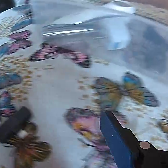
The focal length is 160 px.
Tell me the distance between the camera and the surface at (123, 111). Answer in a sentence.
The z-distance from the camera to the surface at (123, 111) is 15.6 cm.
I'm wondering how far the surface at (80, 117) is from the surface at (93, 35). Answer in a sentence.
The distance of the surface at (93, 35) from the surface at (80, 117) is about 9.4 cm.
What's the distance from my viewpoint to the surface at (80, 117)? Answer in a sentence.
In this image, the depth of the surface at (80, 117) is roughly 14.9 cm.
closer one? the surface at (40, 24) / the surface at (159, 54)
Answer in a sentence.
Looking at the surface at (40, 24) and the surface at (159, 54), what sits nearer the lens is the surface at (159, 54).
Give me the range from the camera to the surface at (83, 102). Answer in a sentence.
From the lens, the surface at (83, 102) is about 16.0 cm away.
